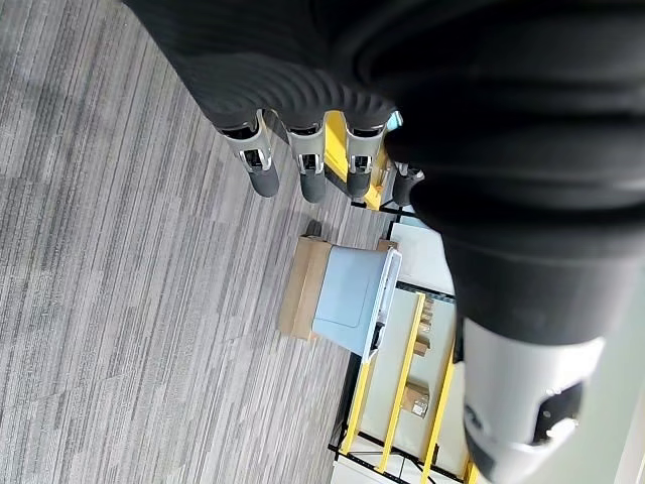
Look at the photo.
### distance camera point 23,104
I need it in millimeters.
Approximately 435 mm.

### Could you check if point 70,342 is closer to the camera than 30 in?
Yes.

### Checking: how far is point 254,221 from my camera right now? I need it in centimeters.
94.2 cm or so.

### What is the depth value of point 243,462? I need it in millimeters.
Looks like 1230 mm.

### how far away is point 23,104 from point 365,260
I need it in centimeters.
Roughly 87.6 cm.

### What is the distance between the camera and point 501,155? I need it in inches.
Estimated at 1.9 in.

